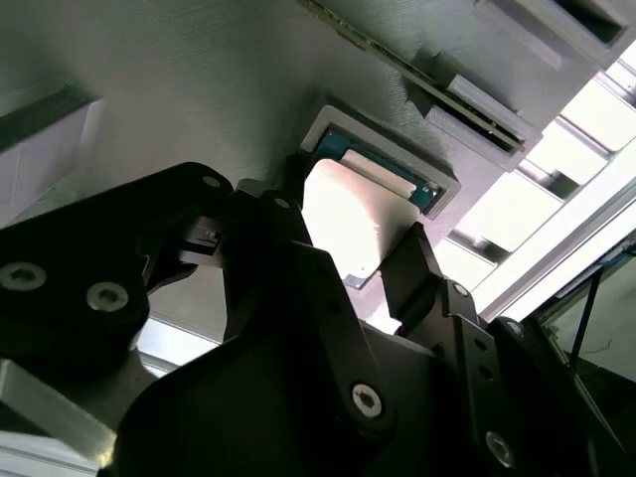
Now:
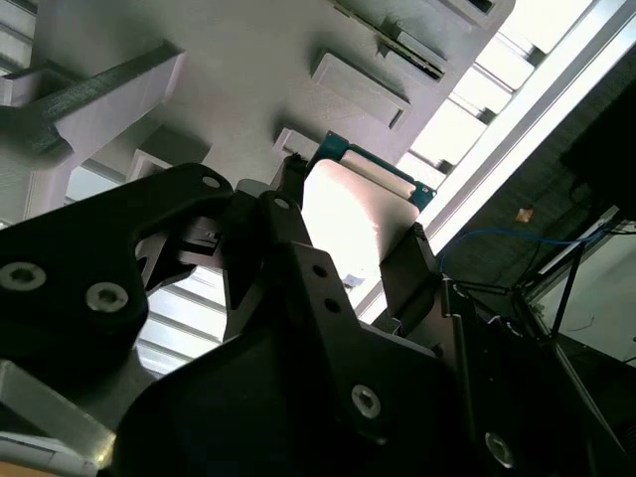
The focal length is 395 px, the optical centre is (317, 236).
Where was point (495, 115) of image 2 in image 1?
[577, 187]
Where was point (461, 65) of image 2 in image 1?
[540, 118]
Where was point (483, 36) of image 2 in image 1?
[581, 76]
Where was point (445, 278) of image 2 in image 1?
on the gripper
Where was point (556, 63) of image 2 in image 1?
out of view
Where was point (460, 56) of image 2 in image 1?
[538, 104]
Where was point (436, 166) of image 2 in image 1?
[484, 253]
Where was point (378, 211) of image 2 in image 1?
moved
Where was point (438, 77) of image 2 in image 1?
[512, 148]
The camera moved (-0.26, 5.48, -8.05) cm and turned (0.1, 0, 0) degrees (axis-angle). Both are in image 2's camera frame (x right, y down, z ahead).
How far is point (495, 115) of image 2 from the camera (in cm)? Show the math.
In image 1: (577, 187)
Lens distortion: small
Corrected for the turn = (577, 187) rotated by (-0.1, 0, 0) degrees = (577, 188)
Disparity in x = 577 − 495 = 82 px
Pixels from centre = 577 − 317 = 260 px
Depth = (focal length × move right − pixels from centre × move ahead) / disparity = (395 × (-0.26) − 260 × (-8.05)) / 82 = (-102.7 − (-2093)) / 82 = 1990.3 / 82 = 24.3 cm
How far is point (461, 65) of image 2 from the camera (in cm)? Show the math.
In image 1: (540, 118)
Lens distortion: small
Corrected for the turn = (540, 118) rotated by (-0.1, 0, 0) degrees = (540, 119)
Disparity in x = 540 − 461 = 79 px
Pixels from centre = 540 − 317 = 223 px
Depth = (focal length × move right − pixels from centre × move ahead) / disparity = (395 × (-0.26) − 223 × (-8.05)) / 79 = (-102.7 − (-1795.15)) / 79 = 1692.45 / 79 = 21.4 cm
